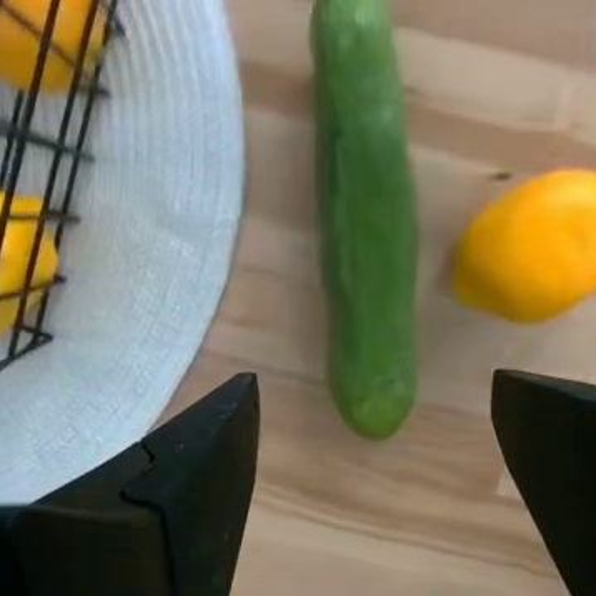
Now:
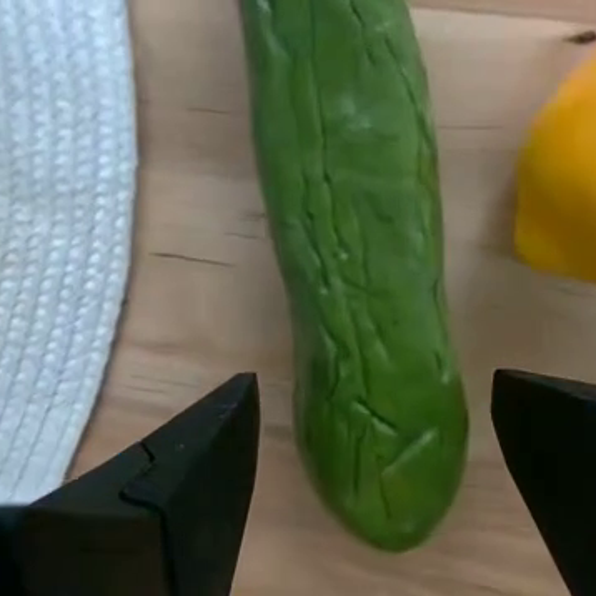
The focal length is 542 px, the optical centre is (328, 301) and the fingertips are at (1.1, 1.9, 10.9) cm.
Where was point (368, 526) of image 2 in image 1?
[364, 424]
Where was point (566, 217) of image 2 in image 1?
[477, 283]
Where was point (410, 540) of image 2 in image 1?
[384, 433]
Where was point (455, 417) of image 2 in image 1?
[411, 375]
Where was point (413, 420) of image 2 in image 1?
[391, 374]
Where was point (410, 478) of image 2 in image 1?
[387, 402]
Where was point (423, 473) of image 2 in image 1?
[393, 400]
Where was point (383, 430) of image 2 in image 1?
[377, 377]
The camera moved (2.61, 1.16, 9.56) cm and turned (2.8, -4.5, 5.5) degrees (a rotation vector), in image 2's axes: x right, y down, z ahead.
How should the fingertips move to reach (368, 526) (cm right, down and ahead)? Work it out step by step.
Match in image 1: (364, 424)
Lens distortion: small
With the camera's turn undone = (364, 424) rotated by (-2.8, 4.5, -5.5) degrees = (421, 447)
Disparity in y = 447 - 526 = -79 px
Pixels from centre = 447 - 301 = 146 px
Depth = (focal length · move down - pixels from centre · move ahead) / disparity = (542 · 1.16 - 146 · 9.56) / (-79) = (628.72 - 1395.76) / (-79) = -767.04 / (-79) = 9.7 cm
Right of the camera = (x - centre x) · depth / focal length = (368 - 328) · 9.7 / 542 = 0.7 cm
Down from the camera = (y - centre y) · depth / focal length = (526 - 301) · 9.7 / 542 = 4.0 cm
From the fingertips = (right, down, depth) - fingertips = (0.7, 4.0, 9.7) - (1.1, 1.9, 10.9) = (-0.4, 2.1, -1.2) cm
Between the fingers? maybe
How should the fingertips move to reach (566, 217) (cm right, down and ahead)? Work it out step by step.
Match in image 1: (477, 283)
Lens distortion: small
With the camera's turn undone = (477, 283) rotated by (-2.8, 4.5, -5.5) degrees = (522, 293)
Disparity in y = 293 - 217 = 76 px
Pixels from centre = 293 - 301 = -8 px
Depth = (focal length · move down - pixels from centre · move ahead) / disparity = (542 · 1.16 - (-8) · 9.56) / 76 = (628.72 - (-76.48)) / 76 = 705.2 / 76 = 9.3 cm
Right of the camera = (x - centre x) · depth / focal length = (566 - 328) · 9.3 / 542 = 4.1 cm
Down from the camera = (y - centre y) · depth / focal length = (217 - 301) · 9.3 / 542 = -1.4 cm
From the fingertips = (right, down, depth) - fingertips = (4.1, -1.4, 9.3) - (1.1, 1.9, 10.9) = (3.0, -3.3, -1.6) cm
Between the fingers? no
